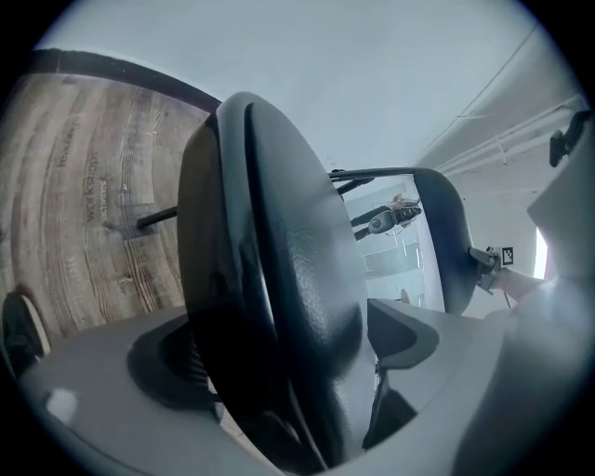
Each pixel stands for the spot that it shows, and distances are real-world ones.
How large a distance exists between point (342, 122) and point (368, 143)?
0.667 m

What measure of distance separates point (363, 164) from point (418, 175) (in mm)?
2168

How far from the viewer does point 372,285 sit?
177.43 inches

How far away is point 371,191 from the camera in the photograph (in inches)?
172.36

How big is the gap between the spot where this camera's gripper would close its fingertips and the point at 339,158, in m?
1.932

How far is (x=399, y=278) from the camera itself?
4.134 meters

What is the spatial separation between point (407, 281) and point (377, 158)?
4.382m

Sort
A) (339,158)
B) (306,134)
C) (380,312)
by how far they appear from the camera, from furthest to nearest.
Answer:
(339,158) → (306,134) → (380,312)

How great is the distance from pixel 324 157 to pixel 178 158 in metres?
1.522

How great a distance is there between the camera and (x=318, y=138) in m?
1.102

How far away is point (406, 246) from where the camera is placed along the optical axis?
4.034m

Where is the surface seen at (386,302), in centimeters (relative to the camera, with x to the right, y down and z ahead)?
(7.8, 6.0, 10.3)

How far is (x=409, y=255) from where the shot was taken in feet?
13.114

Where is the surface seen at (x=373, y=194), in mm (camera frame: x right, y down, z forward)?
(2608, -1309, 4330)

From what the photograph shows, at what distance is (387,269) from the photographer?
4.314m

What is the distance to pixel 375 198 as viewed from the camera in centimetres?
430.8

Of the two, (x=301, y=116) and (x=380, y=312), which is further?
(x=301, y=116)

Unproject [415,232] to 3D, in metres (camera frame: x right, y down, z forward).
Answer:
(3.979, -0.015, 3.890)

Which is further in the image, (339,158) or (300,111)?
(339,158)

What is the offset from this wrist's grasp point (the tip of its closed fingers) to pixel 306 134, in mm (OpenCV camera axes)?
(74, -855, 889)

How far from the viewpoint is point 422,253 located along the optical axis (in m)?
3.783

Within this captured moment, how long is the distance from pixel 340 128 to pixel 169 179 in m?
1.254

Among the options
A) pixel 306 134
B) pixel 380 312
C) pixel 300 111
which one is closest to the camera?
pixel 380 312

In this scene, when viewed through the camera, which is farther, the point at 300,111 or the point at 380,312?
the point at 300,111

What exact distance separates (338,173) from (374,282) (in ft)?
17.506
